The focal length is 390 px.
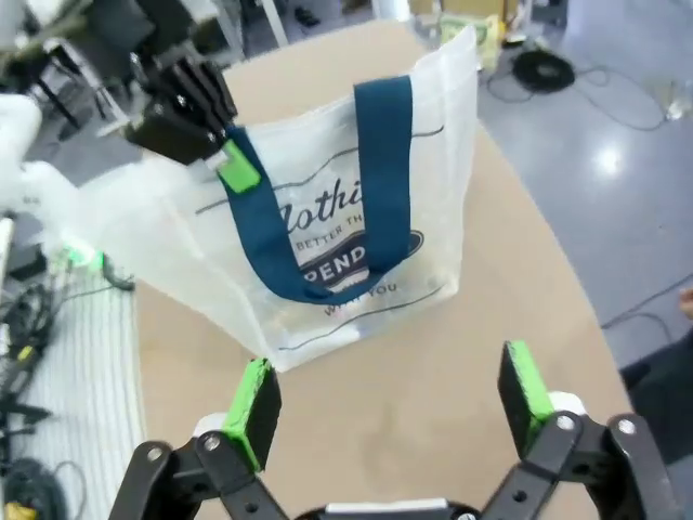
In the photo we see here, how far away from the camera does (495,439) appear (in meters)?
0.38

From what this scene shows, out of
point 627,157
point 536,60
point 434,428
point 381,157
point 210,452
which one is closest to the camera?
point 210,452

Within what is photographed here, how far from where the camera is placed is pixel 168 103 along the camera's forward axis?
0.18 metres

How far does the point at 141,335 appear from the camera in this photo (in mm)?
511

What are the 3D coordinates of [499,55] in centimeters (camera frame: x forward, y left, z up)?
(172.3, -79.6, 111.4)

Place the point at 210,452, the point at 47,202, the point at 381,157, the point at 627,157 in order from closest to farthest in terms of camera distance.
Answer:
the point at 210,452 < the point at 381,157 < the point at 47,202 < the point at 627,157

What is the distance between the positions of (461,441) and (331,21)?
100.06 inches

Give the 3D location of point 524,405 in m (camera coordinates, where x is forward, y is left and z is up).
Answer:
(0.096, -0.049, -0.038)

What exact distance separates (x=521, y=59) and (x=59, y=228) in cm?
206.8

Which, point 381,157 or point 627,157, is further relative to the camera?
point 627,157

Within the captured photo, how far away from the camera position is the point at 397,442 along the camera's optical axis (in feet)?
1.31

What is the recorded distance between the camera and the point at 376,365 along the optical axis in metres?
0.44

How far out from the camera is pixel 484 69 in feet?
5.38

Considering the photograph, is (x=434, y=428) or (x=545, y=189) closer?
(x=434, y=428)

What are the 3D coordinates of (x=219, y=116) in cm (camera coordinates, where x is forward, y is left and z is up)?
(21.1, 7.6, 9.0)

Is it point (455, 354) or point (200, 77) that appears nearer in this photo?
point (200, 77)

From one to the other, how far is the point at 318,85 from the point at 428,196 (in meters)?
0.46

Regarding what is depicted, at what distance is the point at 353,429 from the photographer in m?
0.41

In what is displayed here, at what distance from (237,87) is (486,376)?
0.69 meters

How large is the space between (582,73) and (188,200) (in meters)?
2.11

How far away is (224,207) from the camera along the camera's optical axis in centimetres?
27.8

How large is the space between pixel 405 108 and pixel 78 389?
812mm

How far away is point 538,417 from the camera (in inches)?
3.49
